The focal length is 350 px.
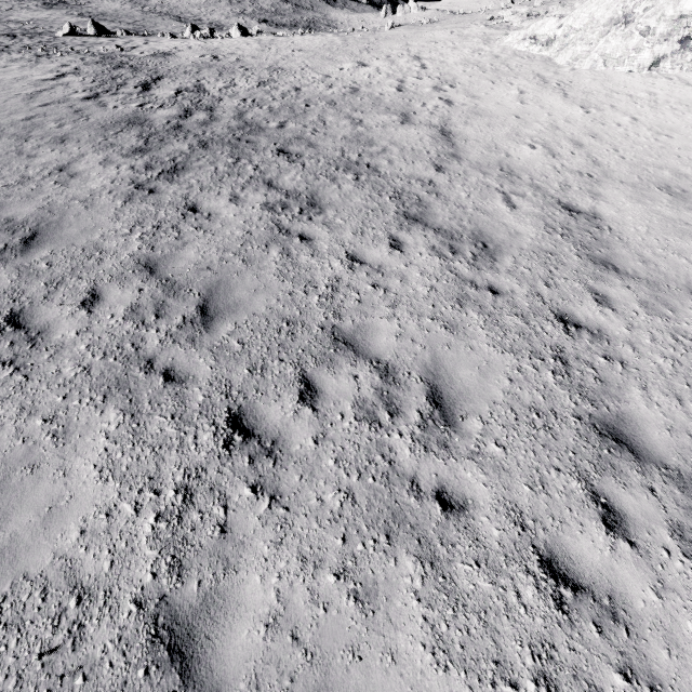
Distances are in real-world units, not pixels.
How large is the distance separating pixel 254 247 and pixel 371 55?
67.6 ft

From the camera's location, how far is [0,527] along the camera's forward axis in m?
3.71

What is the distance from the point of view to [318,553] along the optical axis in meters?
3.78

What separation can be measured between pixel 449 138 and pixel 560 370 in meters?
9.60

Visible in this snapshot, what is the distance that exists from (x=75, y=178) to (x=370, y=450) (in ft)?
32.1

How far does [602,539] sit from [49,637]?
585 centimetres

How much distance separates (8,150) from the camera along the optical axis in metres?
9.48

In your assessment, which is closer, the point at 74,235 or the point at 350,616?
the point at 350,616

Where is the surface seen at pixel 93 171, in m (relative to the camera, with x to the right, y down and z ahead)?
(-6.50, -4.50, 8.91)

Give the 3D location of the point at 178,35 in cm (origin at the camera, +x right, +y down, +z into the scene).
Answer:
(-2200, -4094, 4556)

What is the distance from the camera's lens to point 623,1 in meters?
14.3

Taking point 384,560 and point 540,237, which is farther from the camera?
point 540,237

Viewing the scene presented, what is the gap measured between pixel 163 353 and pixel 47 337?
1.80 meters

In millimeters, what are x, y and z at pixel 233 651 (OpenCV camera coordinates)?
(-1061, 2869, 3250)

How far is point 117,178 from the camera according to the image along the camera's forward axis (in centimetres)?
871

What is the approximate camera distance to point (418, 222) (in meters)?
8.14

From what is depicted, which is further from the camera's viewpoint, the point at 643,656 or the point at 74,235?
the point at 74,235

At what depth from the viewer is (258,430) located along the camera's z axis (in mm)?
4617

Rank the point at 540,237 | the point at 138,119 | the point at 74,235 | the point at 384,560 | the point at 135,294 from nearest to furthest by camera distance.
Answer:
the point at 384,560
the point at 135,294
the point at 74,235
the point at 540,237
the point at 138,119

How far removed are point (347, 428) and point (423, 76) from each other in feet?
62.9

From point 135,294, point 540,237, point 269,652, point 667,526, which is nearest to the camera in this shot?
point 269,652

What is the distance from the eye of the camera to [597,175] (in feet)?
31.7

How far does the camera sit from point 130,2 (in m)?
74.9
